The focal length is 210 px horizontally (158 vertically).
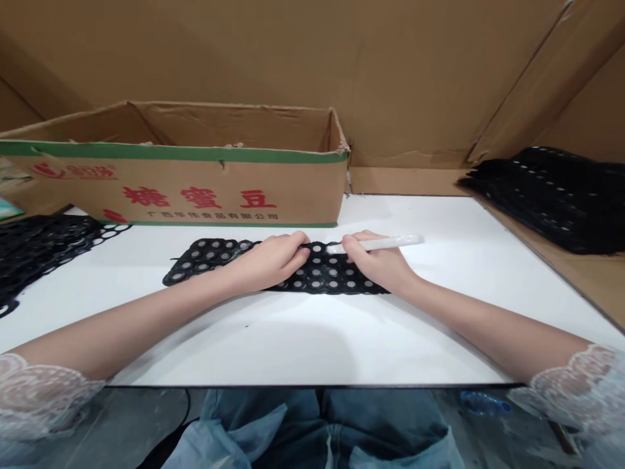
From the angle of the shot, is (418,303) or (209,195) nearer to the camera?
(418,303)

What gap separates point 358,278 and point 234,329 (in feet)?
0.530

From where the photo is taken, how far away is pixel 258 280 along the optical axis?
0.734 ft

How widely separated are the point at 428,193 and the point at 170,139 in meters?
0.614

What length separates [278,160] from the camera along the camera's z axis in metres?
0.248

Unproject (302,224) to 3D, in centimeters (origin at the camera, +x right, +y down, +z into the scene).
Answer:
(-1.5, -2.2, 34.9)

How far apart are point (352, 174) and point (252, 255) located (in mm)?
412

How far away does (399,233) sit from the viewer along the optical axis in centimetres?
35.5

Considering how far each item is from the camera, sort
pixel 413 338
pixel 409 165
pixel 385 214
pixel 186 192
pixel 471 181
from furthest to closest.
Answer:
pixel 409 165
pixel 471 181
pixel 385 214
pixel 186 192
pixel 413 338

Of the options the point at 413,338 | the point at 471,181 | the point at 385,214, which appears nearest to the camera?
the point at 413,338

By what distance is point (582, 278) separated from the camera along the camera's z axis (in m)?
0.248

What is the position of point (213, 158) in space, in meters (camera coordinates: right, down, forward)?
(-0.113, -0.118, 0.252)

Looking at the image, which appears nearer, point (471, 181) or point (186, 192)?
point (186, 192)

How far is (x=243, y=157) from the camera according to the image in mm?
249

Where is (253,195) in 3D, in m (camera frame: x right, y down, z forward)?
(-0.080, -0.073, 0.296)

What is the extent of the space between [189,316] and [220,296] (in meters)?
0.038

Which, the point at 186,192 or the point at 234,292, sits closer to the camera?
the point at 234,292

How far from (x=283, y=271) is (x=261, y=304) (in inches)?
2.41

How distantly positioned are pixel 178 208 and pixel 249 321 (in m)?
0.250

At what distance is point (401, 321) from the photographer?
0.217 metres

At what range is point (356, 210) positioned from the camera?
1.357ft

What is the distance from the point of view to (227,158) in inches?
9.87

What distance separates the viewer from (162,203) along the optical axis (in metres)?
0.327
